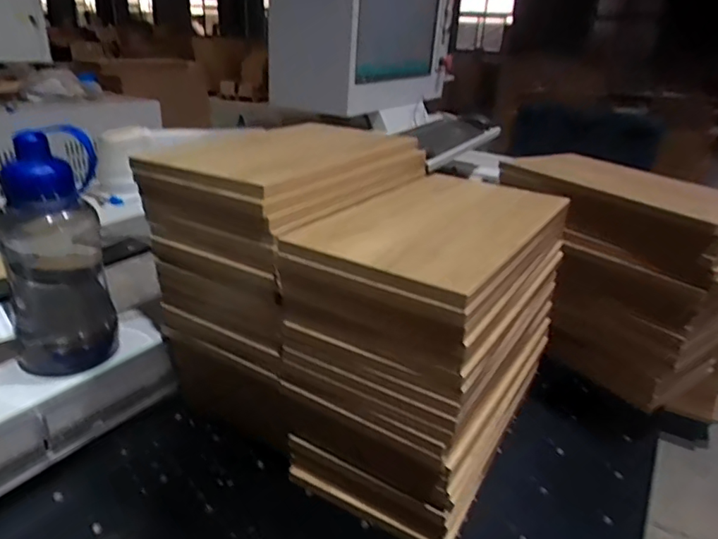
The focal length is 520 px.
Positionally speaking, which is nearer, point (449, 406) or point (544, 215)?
point (449, 406)

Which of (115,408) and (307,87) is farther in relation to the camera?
(307,87)

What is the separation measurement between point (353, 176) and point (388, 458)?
366mm

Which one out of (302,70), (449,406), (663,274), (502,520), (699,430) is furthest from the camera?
(699,430)

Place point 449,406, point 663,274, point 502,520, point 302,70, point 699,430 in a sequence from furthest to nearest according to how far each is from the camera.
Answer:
point 699,430, point 302,70, point 663,274, point 502,520, point 449,406

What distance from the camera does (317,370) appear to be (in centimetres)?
54.0

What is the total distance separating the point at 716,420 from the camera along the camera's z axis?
2003 mm

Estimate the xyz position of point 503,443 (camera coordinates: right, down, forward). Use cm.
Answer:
(19.1, 23.1, 69.6)

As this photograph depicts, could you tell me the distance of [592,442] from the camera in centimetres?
69.5

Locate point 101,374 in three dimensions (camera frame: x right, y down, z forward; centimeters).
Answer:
(-30.0, 12.2, 61.1)

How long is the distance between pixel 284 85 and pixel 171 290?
740 mm

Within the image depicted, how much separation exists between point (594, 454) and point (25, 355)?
703 mm

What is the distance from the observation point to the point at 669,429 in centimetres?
202.4

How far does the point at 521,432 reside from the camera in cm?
71.4

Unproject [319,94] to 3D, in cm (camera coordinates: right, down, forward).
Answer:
(-8.8, -39.4, 117.8)

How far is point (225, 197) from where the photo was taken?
525mm

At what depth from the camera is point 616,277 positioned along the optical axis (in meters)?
0.751

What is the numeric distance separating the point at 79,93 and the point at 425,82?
1787 millimetres

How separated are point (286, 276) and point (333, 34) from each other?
760mm

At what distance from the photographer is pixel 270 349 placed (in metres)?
0.568

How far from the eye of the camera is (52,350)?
1.954 ft

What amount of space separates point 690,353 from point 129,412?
75.3cm

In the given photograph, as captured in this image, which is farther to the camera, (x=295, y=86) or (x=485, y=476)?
(x=295, y=86)
